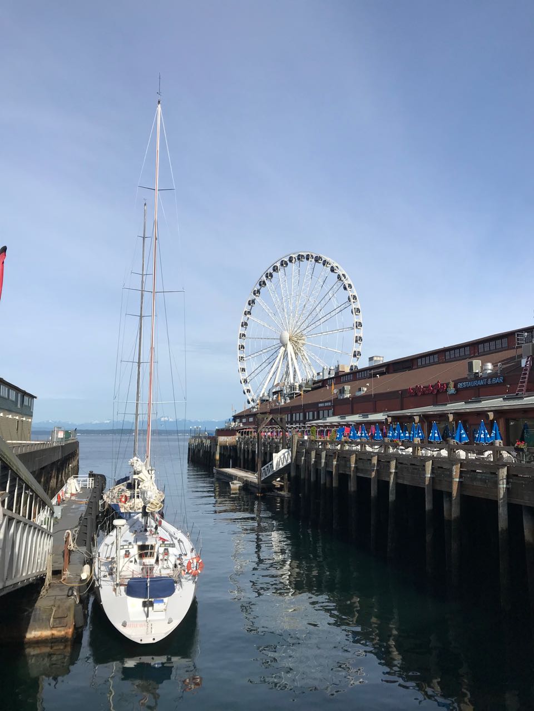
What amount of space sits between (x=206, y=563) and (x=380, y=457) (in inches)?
400

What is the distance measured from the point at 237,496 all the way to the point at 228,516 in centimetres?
1019

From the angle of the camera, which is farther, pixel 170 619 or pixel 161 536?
pixel 161 536

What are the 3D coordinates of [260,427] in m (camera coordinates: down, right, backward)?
(6.84, -0.61, -52.44)

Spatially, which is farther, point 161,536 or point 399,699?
point 161,536

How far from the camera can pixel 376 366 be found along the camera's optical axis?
210 ft

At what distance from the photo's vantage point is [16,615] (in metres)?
15.8

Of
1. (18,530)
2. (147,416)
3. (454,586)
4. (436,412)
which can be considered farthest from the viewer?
(436,412)

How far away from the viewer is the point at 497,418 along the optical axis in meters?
30.3

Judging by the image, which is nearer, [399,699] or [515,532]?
[399,699]

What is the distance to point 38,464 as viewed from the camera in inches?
1390

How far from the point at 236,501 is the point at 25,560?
36.7 meters

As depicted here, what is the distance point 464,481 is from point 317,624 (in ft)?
24.4

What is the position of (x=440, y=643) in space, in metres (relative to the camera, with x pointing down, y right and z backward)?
(8.57, 5.16, -16.41)

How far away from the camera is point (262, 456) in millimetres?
60281

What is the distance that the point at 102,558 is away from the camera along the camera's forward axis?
18922mm

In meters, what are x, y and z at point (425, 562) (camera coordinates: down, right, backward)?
(9.36, 7.13, -24.89)

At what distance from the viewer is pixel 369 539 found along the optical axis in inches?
1200

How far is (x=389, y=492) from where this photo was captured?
1094 inches

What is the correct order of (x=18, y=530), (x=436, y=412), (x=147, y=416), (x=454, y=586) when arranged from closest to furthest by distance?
(x=18, y=530) → (x=454, y=586) → (x=147, y=416) → (x=436, y=412)

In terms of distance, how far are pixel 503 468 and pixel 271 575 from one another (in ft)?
39.2

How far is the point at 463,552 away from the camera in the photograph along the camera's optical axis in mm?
20812

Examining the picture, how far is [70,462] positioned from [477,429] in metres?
56.7
